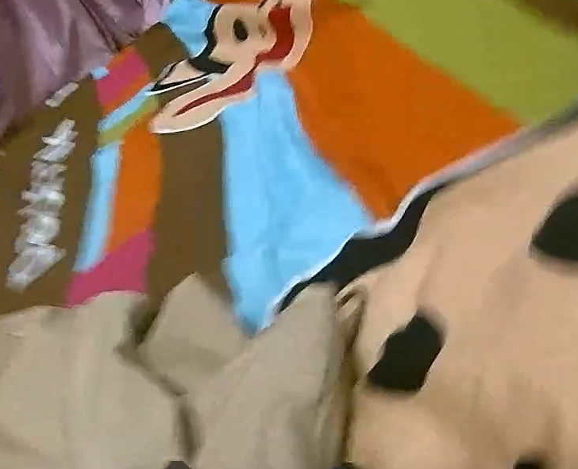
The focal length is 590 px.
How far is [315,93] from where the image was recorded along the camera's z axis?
406 mm

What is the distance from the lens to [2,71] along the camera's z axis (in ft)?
3.456

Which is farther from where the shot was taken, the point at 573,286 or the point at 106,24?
the point at 106,24

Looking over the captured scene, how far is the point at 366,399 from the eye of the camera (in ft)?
0.552

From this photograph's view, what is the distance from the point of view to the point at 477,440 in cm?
13.0

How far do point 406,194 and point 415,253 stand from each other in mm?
60

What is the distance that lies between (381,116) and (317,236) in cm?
8.1

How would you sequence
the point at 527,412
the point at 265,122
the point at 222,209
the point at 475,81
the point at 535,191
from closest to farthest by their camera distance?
the point at 527,412, the point at 535,191, the point at 475,81, the point at 222,209, the point at 265,122

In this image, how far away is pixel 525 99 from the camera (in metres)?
0.266

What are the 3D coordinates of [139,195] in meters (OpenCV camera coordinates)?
(-0.128, -0.035, 0.502)

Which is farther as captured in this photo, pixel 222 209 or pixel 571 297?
pixel 222 209

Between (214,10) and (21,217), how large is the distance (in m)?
0.372

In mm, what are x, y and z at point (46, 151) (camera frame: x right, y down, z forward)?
(-345, -128, 804)

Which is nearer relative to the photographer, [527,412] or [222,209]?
[527,412]

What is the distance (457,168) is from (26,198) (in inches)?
23.40

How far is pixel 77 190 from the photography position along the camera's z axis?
61.0 centimetres

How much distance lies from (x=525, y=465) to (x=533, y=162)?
11.4cm

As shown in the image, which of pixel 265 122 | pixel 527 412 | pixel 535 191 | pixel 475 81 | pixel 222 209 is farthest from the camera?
pixel 265 122

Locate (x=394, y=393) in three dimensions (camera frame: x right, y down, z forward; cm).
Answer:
(3.0, 4.5, 16.4)

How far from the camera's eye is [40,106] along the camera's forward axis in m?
1.126

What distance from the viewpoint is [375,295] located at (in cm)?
22.3

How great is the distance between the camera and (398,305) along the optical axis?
20.0 centimetres

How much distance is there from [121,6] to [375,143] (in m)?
1.065
